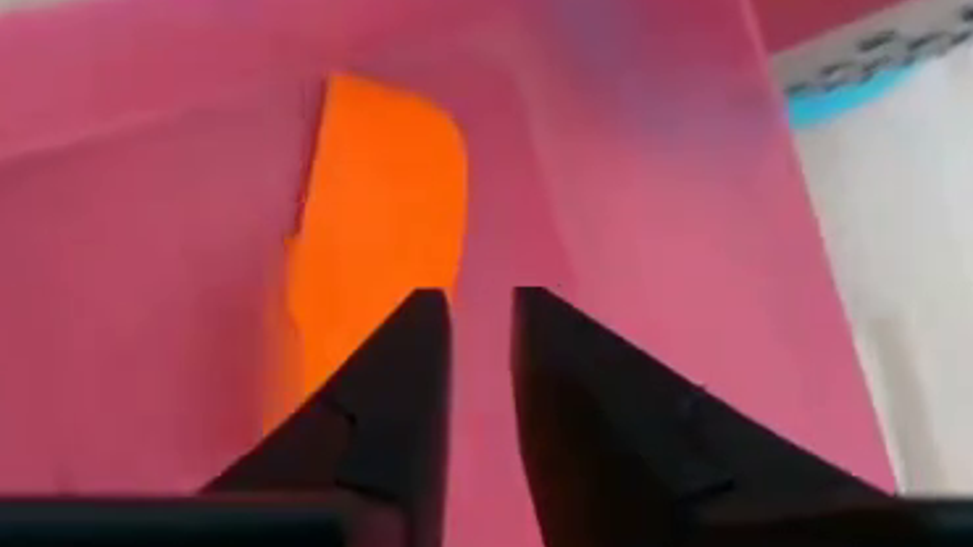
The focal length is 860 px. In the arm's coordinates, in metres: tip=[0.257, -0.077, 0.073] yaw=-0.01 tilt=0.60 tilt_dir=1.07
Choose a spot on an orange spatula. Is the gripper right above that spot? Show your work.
Orange spatula: pixel (390, 203)
Going straight down, the gripper lands at: (332, 317)
Error right in the image ≈ 0.013 m
Error up in the image ≈ 0.025 m
Image right, in the arm's axes = (cos(yaw), sin(yaw)) = (cos(-0.01), sin(-0.01)) = (1.000, -0.010)
Image up, in the arm's axes = (-sin(yaw), cos(yaw)) = (0.010, 1.000)
Move = error right · image right + error up · image up = 0.013 · (1.000, -0.010) + 0.025 · (0.010, 1.000) = (0.013, 0.025) m
Goal = tip + move = (0.257, -0.077) + (0.013, 0.025) = (0.270, -0.052) m
Length of the move = √(0.013² + 0.025²) = 0.028 m
Lined up (within 0.02 m)? 0.028 ≥ 0.02, so no
